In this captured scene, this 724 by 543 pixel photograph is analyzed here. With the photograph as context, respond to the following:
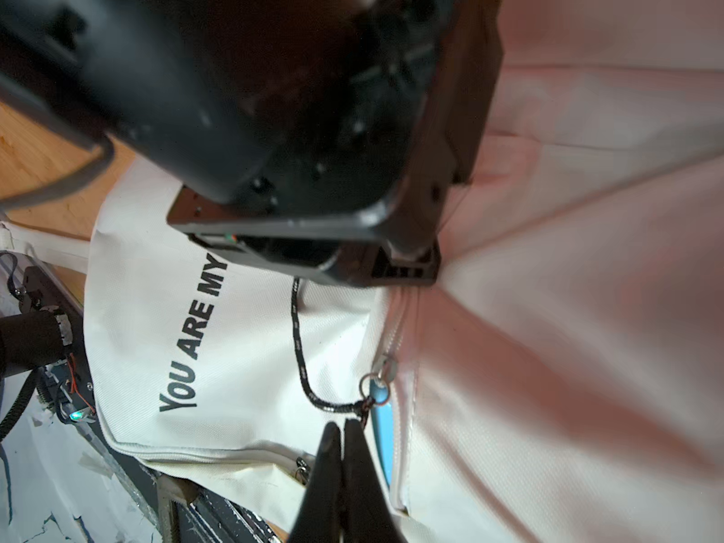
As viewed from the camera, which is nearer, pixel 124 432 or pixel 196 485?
pixel 124 432

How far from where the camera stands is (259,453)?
0.727 feet

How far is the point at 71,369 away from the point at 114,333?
0.226 m

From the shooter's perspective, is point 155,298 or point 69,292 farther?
point 69,292

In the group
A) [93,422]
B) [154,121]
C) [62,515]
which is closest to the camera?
[154,121]

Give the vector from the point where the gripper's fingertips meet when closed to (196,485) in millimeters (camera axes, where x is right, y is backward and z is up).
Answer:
(-166, -210, -157)

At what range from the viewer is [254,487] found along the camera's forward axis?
0.749ft

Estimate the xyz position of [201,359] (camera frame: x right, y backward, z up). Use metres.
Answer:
(-0.110, -0.201, -0.056)

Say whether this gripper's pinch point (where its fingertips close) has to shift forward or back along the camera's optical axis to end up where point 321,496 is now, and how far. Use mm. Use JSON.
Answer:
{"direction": "back", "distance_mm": 30}

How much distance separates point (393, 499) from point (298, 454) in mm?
85

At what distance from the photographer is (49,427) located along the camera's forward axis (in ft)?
1.323

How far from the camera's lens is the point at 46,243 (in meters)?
0.371

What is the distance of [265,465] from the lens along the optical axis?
0.715ft

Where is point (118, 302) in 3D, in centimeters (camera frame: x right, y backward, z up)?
(-18.2, -21.6, -2.1)

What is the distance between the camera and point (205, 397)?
210mm

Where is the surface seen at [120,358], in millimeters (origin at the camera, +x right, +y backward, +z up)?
(-179, -215, -60)

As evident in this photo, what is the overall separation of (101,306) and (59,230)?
0.810 ft

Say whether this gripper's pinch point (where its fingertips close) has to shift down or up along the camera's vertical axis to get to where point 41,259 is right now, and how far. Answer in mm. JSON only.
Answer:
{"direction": "up", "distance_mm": 63}

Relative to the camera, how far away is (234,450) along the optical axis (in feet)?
0.723

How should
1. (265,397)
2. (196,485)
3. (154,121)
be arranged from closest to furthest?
1. (154,121)
2. (265,397)
3. (196,485)

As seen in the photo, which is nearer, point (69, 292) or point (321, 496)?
point (321, 496)

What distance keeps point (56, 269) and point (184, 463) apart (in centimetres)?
32.1

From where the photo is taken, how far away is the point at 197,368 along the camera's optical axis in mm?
202

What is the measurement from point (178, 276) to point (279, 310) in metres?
0.084

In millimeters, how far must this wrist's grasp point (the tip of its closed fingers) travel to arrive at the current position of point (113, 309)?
218

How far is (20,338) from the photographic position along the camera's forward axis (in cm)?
31.8
